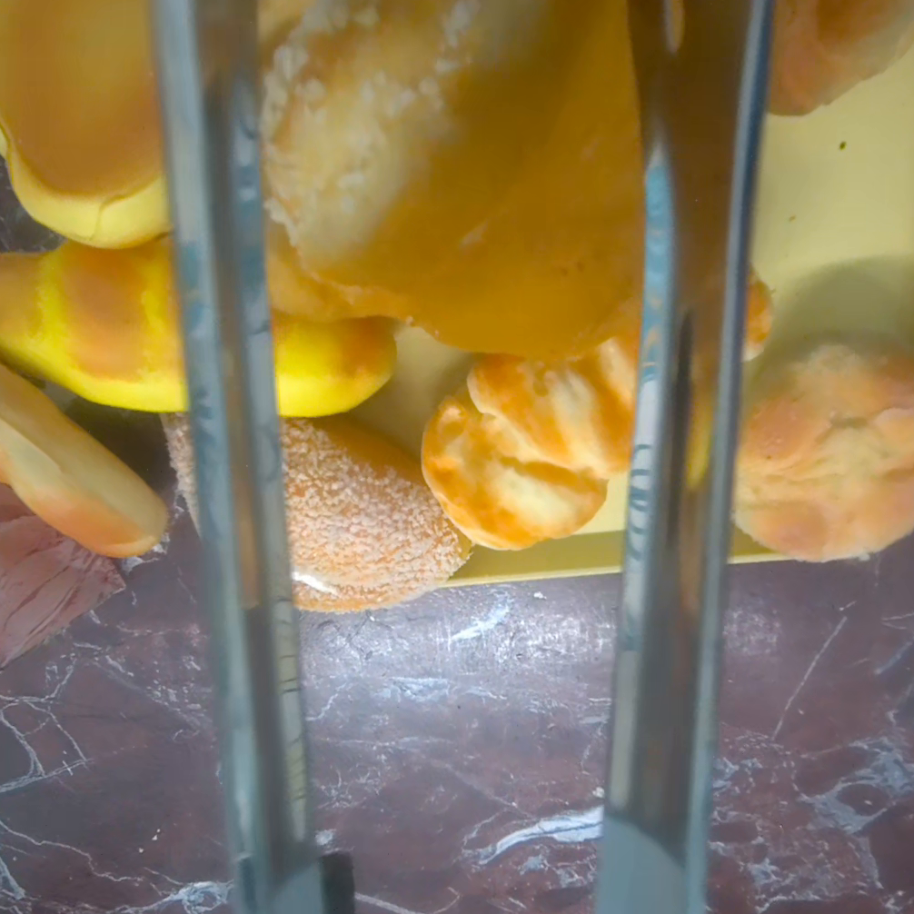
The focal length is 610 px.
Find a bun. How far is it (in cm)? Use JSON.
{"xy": [848, 451], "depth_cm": 17.9}
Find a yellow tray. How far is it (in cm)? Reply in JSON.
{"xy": [860, 213], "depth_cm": 18.8}
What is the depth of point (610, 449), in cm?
18.3
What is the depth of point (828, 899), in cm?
29.3
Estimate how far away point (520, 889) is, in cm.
32.0
